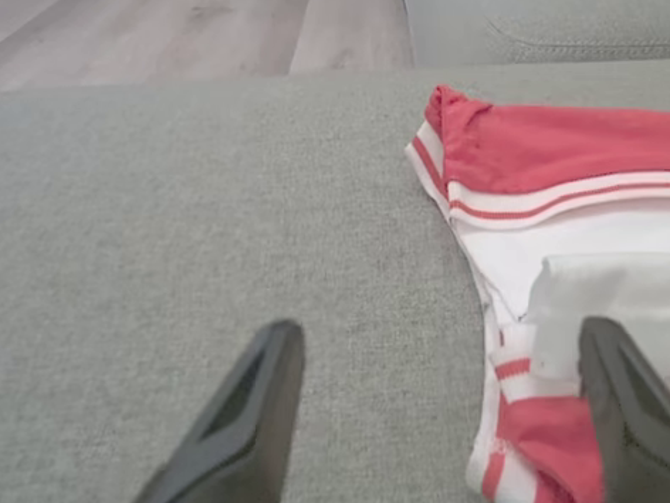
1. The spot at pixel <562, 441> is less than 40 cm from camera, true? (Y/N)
Y.
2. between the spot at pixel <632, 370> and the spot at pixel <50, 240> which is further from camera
spot at pixel <50, 240>
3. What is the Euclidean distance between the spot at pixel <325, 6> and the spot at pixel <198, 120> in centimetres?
171.5
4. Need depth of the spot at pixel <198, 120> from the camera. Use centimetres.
35.5
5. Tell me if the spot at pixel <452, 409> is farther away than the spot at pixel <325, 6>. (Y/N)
N.
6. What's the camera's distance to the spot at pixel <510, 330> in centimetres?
18.5
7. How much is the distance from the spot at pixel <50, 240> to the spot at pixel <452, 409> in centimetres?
16.4
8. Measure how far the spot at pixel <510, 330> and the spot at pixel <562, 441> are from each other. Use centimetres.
3.9
